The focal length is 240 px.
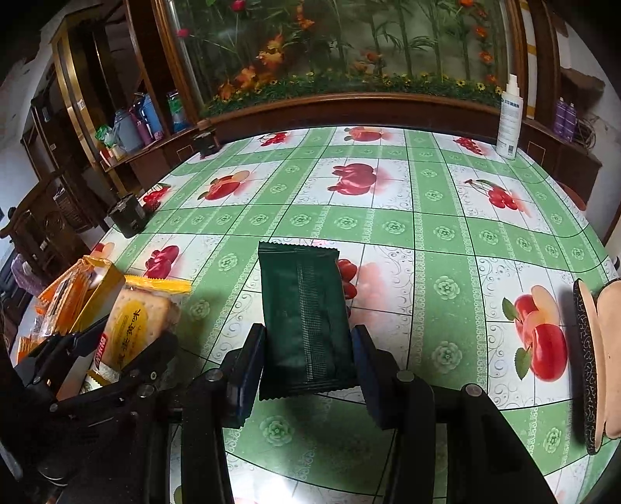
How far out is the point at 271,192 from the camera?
0.307m

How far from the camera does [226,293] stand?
20.4 cm

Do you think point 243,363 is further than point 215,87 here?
No

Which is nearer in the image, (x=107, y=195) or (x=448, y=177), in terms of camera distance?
(x=448, y=177)

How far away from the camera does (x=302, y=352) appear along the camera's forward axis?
0.370 feet

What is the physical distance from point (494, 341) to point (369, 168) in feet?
0.893

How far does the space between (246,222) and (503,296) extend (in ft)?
0.905

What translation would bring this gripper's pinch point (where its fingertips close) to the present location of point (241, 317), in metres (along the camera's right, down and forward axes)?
(-0.054, 0.004, 0.054)

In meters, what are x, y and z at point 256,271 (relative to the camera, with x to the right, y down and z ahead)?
(-0.046, 0.004, 0.214)

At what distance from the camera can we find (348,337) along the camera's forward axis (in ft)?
0.394

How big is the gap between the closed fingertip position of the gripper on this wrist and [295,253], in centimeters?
4.9

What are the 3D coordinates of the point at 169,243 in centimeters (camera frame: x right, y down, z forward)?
(-18.4, -3.2, 27.9)

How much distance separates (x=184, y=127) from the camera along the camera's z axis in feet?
3.837

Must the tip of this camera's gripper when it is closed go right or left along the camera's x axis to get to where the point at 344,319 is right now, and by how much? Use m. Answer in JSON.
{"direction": "right", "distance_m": 0.019}

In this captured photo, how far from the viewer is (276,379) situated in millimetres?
106

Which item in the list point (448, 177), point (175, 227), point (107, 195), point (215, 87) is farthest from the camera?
point (107, 195)

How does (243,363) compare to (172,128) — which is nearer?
(243,363)

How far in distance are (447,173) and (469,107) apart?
0.911 meters

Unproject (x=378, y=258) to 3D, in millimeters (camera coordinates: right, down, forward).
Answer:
(62, -8, 199)

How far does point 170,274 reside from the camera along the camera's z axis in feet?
0.777

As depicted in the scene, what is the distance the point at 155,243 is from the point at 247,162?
225 mm

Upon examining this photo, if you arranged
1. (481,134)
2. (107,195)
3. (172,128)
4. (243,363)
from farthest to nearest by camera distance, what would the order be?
(107,195), (172,128), (481,134), (243,363)

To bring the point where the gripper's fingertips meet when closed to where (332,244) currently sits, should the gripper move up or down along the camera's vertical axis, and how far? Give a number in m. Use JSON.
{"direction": "up", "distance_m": 0.057}

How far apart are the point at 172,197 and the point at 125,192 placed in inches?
75.58

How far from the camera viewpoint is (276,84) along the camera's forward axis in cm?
94.4

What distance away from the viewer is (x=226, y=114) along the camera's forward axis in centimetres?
107.3

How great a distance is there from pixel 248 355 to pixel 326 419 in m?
0.074
